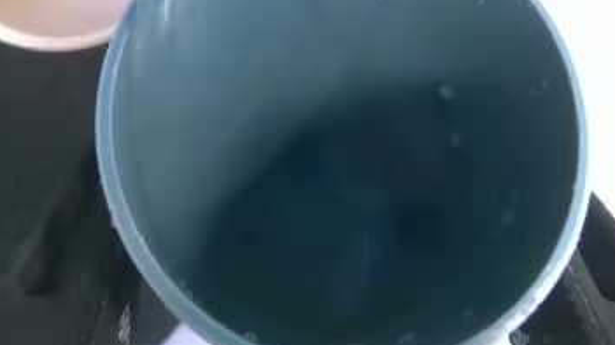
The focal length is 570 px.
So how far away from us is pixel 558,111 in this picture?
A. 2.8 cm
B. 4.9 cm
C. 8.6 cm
C
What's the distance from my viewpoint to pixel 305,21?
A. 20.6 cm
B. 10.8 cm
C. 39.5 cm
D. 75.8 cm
B
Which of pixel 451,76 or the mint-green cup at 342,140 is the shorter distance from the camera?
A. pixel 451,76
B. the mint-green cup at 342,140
A
